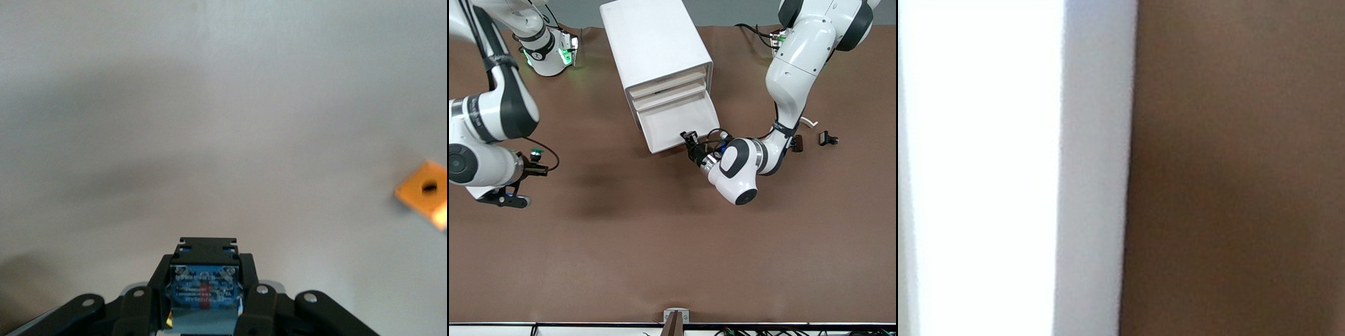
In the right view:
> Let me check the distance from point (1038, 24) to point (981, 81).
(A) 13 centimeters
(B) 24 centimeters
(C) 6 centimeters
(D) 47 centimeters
(C) 6 centimeters
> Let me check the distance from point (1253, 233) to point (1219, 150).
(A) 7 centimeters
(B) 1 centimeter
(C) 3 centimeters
(C) 3 centimeters
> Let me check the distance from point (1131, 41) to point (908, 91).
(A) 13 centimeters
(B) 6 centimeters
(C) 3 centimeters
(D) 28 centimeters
(A) 13 centimeters
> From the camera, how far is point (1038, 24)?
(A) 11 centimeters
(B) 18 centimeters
(A) 11 centimeters
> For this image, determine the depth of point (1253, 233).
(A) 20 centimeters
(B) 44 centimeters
(A) 20 centimeters
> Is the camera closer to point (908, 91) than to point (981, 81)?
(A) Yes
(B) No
(B) No
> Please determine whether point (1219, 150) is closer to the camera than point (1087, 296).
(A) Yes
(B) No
(B) No
